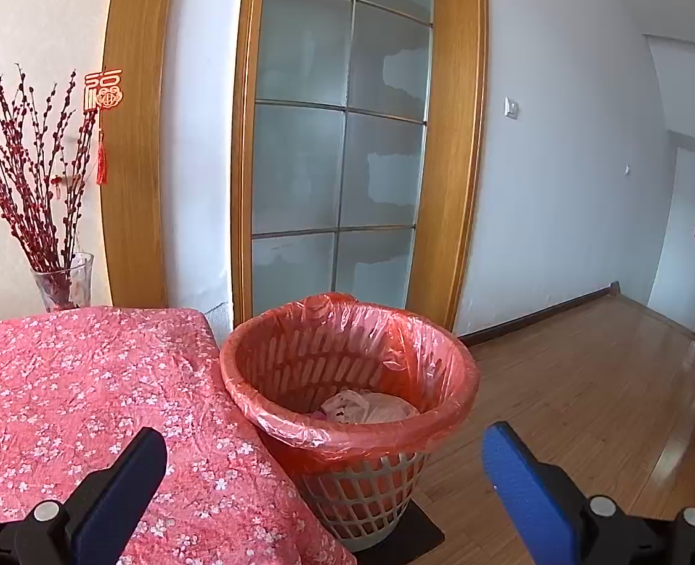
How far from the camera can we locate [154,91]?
789mm

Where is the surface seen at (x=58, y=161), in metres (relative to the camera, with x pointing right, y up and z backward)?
(-0.714, 0.328, -0.717)

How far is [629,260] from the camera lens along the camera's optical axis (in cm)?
321.6

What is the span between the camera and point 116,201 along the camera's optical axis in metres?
0.831

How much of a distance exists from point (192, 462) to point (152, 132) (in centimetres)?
86.2

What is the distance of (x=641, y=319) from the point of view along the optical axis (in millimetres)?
2652

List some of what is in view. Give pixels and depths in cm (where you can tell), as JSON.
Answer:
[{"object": "grey lattice waste basket", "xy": [357, 406], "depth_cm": 50.9}, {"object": "wooden-framed glass door", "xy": [345, 122]}]

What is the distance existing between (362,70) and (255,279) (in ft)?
3.226

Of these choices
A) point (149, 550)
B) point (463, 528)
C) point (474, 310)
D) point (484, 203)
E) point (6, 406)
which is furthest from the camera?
point (474, 310)

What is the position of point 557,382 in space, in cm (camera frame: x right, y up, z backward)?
(107.4, -47.5, -166.9)

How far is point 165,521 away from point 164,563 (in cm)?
3.3

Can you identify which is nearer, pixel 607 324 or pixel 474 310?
pixel 474 310

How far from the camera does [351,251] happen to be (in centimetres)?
169.4

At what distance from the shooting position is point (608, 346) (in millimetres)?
2081

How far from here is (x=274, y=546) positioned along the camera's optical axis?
0.667ft

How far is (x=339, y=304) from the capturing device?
0.541m

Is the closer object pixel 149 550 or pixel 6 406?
pixel 149 550

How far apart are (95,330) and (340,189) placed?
4.162ft
